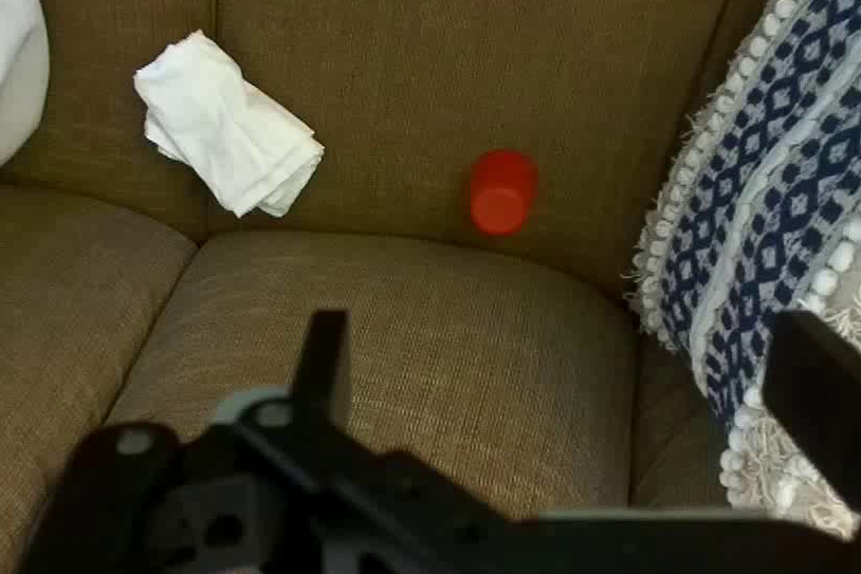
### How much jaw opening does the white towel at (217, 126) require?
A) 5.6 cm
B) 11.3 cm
B) 11.3 cm

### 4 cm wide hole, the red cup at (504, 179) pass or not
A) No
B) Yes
A) No

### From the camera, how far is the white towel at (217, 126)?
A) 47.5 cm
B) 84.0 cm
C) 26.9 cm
B) 84.0 cm

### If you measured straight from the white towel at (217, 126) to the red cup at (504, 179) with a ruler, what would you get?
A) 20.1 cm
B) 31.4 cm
B) 31.4 cm

